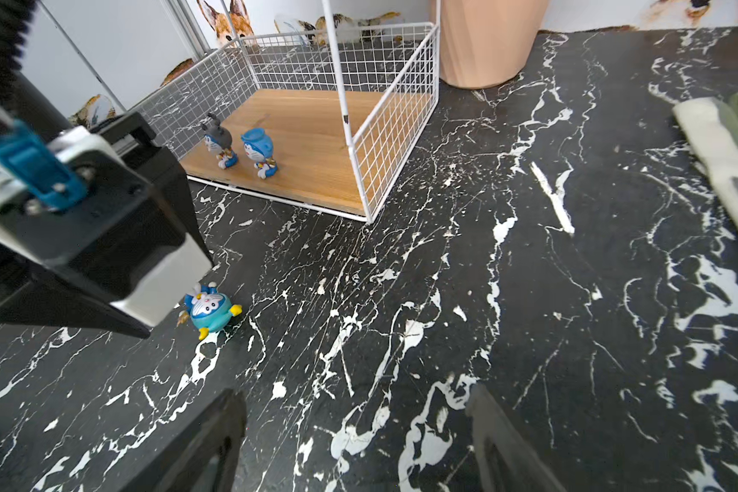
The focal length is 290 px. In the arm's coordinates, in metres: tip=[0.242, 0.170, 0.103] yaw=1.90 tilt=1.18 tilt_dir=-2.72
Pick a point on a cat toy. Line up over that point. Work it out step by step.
Cat toy: pixel (217, 135)
Where the gripper would land: (395, 445)
Error right in the picture ~ -0.172 m
Error up in the picture ~ 0.267 m
Picture right, in the arm's axes = (cos(yaw), sin(yaw)) = (cos(1.90), sin(1.90)) = (-0.323, 0.946)
Picture up, in the arm's axes = (-sin(yaw), cos(yaw)) = (-0.946, -0.323)
Move = error right * picture right + error up * picture up = -0.172 * (-0.323, 0.946) + 0.267 * (-0.946, -0.323) = (-0.197, -0.249) m
Goal = tip + move = (0.242, 0.170) + (-0.197, -0.249) = (0.045, -0.079) m
Distance to move = sqrt((-0.197)**2 + (-0.249)**2) = 0.318 m
Lined up before the move (within 0.02 m)? 0.318 >= 0.02, so no
